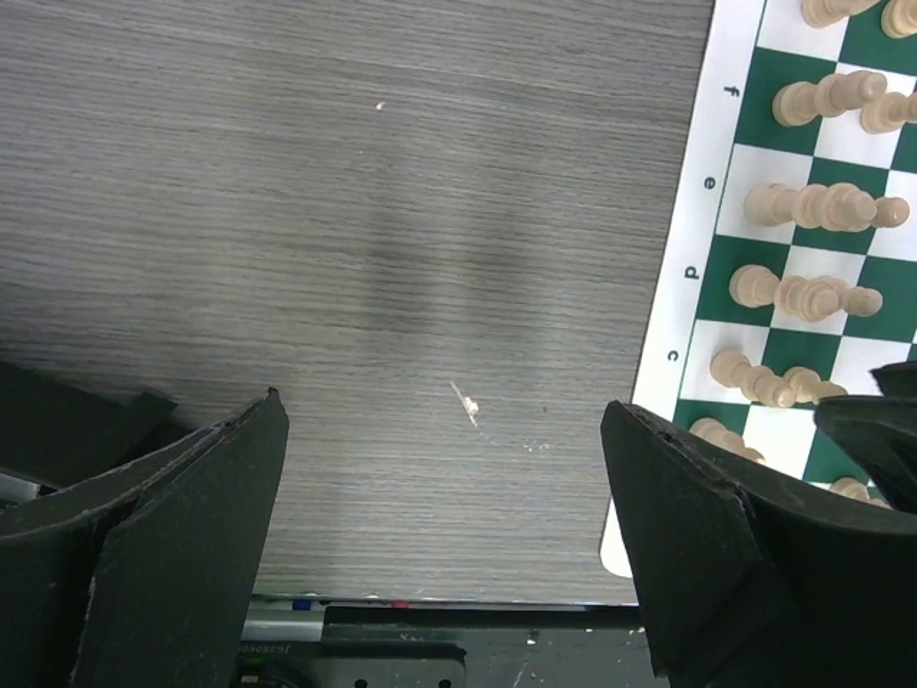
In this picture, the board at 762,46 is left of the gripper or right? right
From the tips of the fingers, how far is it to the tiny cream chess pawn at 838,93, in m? 0.181m
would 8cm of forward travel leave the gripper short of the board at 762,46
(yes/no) yes
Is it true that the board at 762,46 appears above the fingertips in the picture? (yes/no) yes
